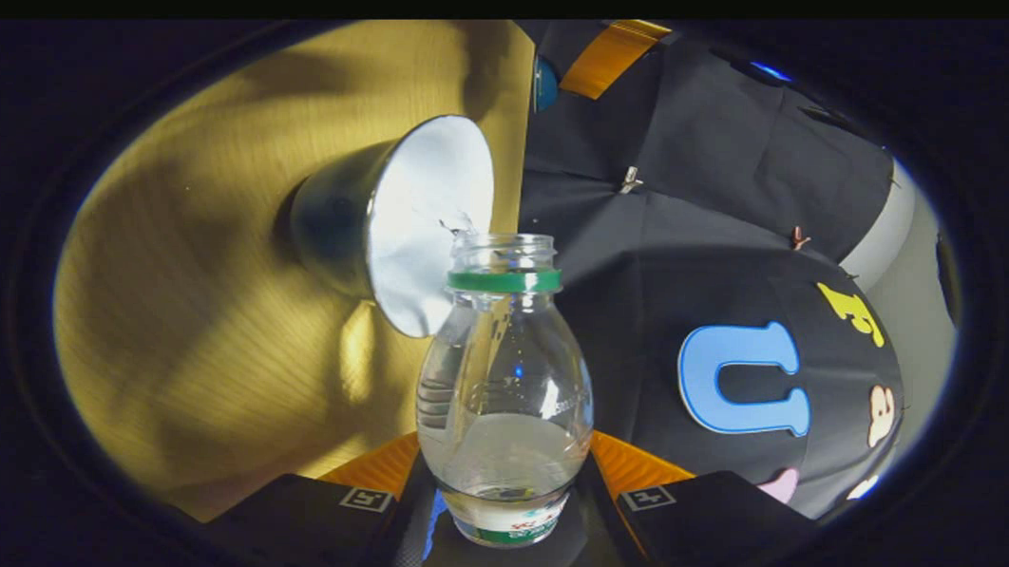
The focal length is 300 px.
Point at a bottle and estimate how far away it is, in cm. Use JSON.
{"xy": [504, 383], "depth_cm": 8.8}
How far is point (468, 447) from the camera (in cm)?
9.1
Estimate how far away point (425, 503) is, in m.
0.087
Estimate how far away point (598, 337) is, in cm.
51.3
